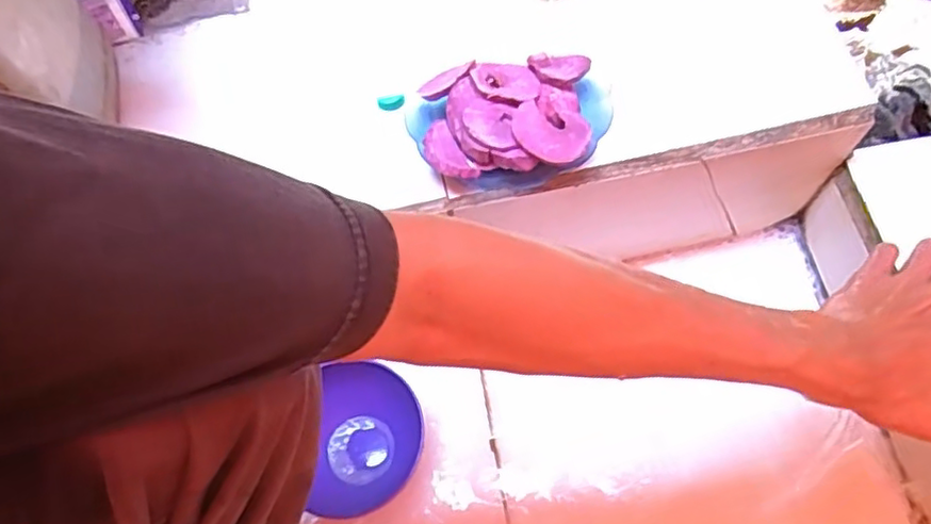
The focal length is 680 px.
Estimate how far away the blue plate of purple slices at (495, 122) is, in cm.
60.4
